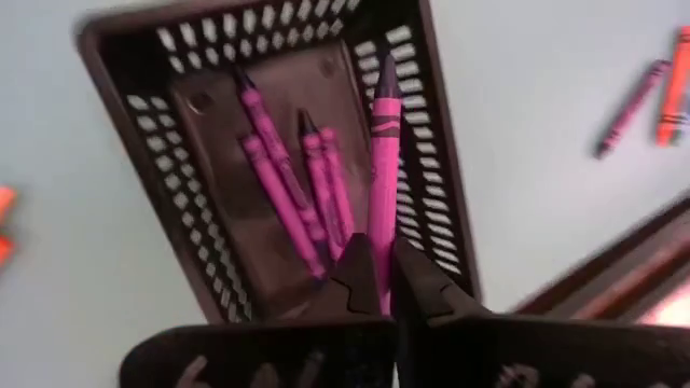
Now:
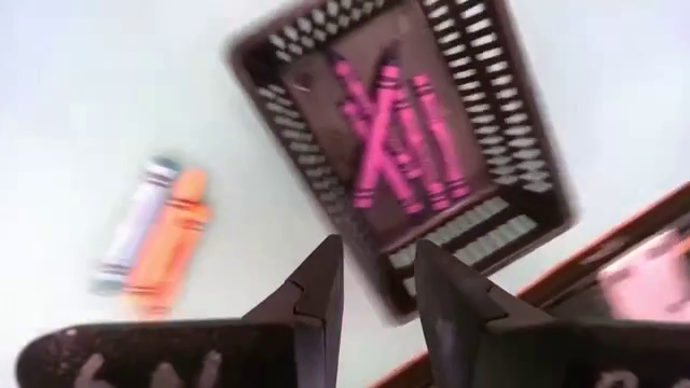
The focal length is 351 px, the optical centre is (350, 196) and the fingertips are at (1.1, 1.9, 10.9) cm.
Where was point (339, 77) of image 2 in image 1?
[246, 107]
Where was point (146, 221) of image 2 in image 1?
out of view
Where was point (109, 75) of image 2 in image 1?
out of view
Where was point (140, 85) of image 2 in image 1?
out of view
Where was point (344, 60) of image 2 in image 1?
[255, 90]
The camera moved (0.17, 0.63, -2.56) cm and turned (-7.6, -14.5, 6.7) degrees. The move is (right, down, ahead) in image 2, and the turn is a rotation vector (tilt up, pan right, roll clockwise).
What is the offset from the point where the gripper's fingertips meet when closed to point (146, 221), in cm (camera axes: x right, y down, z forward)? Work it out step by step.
In image 1: out of view, so can't triangulate
Depth: about 16.3 cm
Right of the camera = (x - centre x) * depth / focal length = (146 - 350) * 16.3 / 351 = -9.5 cm
Down from the camera = (y - centre y) * depth / focal length = (221 - 196) * 16.3 / 351 = 1.2 cm
Offset = (right, down, depth) - fingertips = (-9.5, 1.2, 16.3) - (1.1, 1.9, 10.9) = (-10.6, -0.7, 5.4) cm
Would closing now pinch that exact spot? no
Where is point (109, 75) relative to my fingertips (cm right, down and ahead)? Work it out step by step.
In image 1: out of view, so can't triangulate
Depth: about 14.8 cm
Right of the camera = (x - centre x) * depth / focal length = (109 - 350) * 14.8 / 351 = -10.2 cm
Down from the camera = (y - centre y) * depth / focal length = (75 - 196) * 14.8 / 351 = -5.1 cm
Offset = (right, down, depth) - fingertips = (-10.2, -5.1, 14.8) - (1.1, 1.9, 10.9) = (-11.3, -7.0, 3.9) cm
Would closing now pinch that exact spot? no
